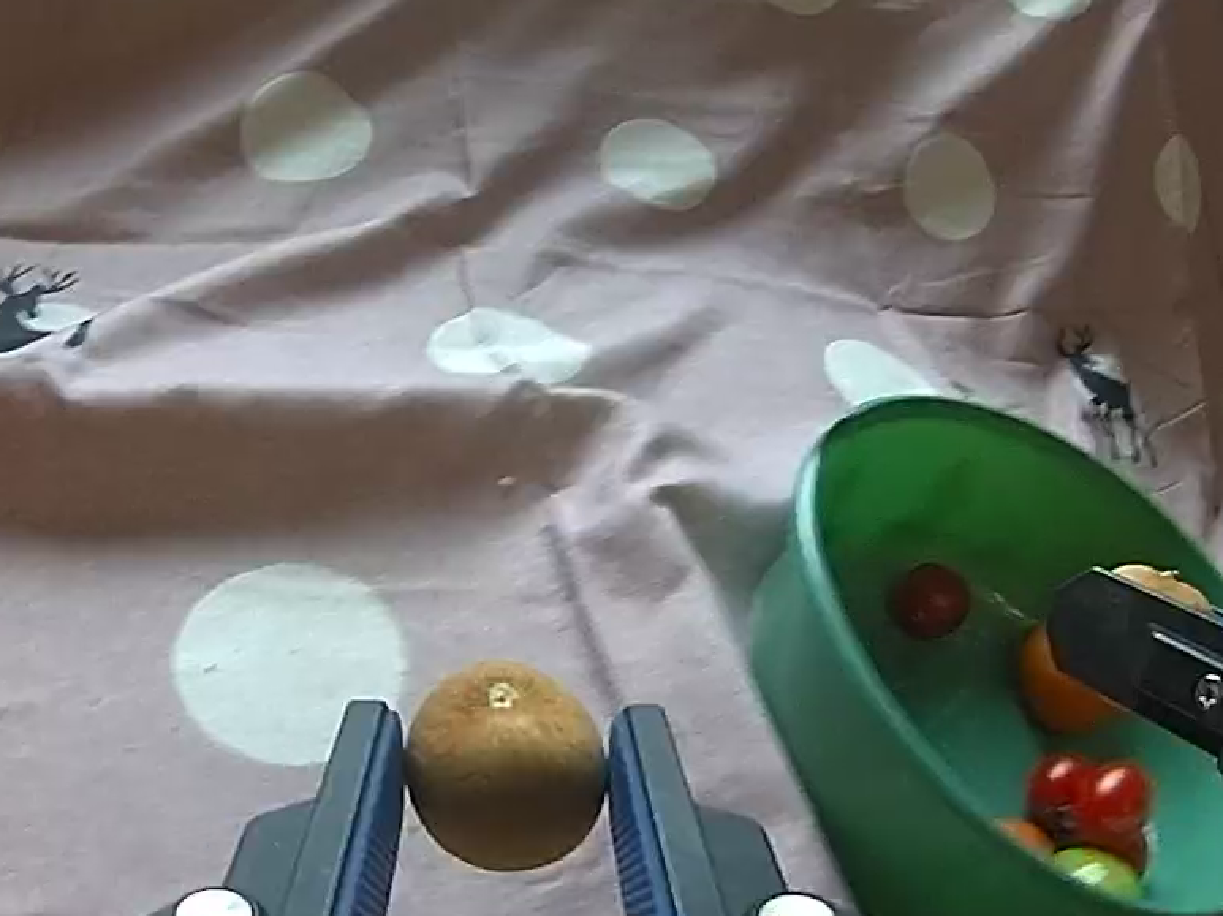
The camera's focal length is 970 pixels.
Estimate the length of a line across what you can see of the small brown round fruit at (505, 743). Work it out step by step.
Real size ≈ 2.6 cm
Edge pixels: (505, 662), (505, 870)
Size in the image = 870 - 662 = 208 px
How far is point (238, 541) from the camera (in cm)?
29.8
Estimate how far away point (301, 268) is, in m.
0.390
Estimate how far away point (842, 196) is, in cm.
55.0
